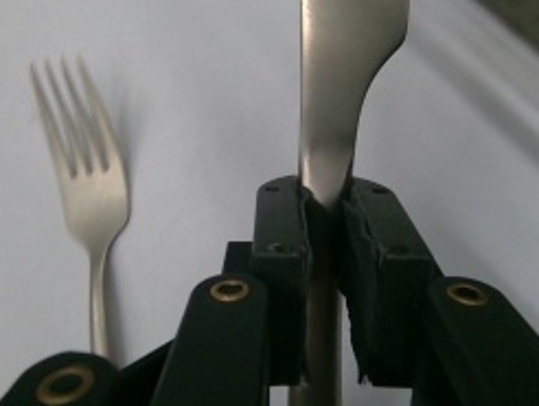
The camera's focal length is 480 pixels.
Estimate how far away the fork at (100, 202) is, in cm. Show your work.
Real size ≈ 2.3 cm
Edges: (65, 211), (127, 196)
Size in pixels = sqrt((127 - 65)^2 + (211 - 196)^2) = 64 px
Depth = focal length * real size / size in pixels = 480 * 2.3 / 64 = 17.2 cm
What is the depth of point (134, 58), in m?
0.182
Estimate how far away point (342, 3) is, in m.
0.081
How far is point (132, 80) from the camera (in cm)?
17.9
